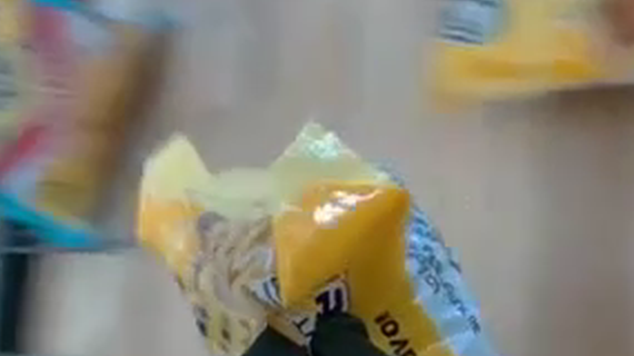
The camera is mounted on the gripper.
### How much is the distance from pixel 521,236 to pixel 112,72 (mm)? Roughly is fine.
241

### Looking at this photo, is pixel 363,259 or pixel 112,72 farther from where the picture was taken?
pixel 112,72

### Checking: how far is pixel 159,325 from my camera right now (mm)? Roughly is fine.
394

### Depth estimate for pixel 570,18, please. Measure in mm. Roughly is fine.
249

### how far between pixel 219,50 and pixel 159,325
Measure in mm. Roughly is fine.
160

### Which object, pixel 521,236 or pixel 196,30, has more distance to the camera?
pixel 196,30

